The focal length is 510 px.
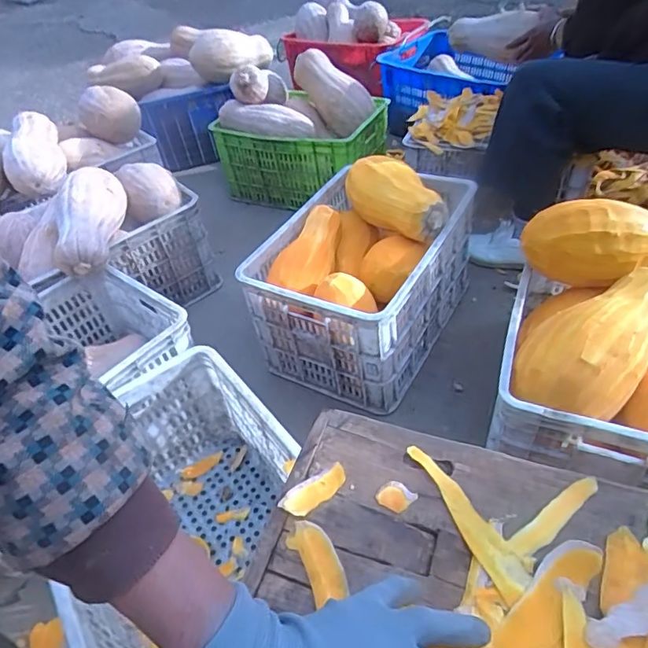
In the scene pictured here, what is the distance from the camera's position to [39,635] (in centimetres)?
82.3

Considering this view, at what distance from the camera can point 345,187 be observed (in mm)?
1246

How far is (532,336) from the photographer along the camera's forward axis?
31.36 inches

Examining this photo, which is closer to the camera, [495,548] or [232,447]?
[495,548]

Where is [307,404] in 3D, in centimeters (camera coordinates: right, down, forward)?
(-4.0, 18.9, 118.8)

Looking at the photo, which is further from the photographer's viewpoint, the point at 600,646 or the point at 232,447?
the point at 232,447

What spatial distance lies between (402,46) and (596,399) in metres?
1.702

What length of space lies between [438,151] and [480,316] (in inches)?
18.71

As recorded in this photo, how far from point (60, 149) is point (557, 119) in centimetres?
129.2

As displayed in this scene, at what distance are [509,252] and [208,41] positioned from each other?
1.436 metres

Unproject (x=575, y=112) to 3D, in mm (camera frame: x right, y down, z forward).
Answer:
(543, -456, 1095)

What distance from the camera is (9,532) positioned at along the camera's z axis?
24.1 centimetres

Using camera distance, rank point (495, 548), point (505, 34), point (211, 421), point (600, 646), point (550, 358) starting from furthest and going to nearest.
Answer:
point (505, 34) → point (211, 421) → point (550, 358) → point (495, 548) → point (600, 646)

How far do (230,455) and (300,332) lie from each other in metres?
0.290

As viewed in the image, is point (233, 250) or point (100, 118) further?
point (233, 250)

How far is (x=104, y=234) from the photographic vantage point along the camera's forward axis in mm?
1113

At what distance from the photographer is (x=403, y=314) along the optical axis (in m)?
0.951

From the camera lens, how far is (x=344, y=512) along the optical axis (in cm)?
49.9

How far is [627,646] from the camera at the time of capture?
0.388 meters

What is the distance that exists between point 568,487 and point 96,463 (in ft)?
1.419

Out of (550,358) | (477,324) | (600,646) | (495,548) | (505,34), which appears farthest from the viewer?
(505,34)

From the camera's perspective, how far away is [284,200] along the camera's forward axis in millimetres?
1756

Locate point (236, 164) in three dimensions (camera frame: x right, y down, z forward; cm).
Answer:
(-30.2, -54.9, 174.7)
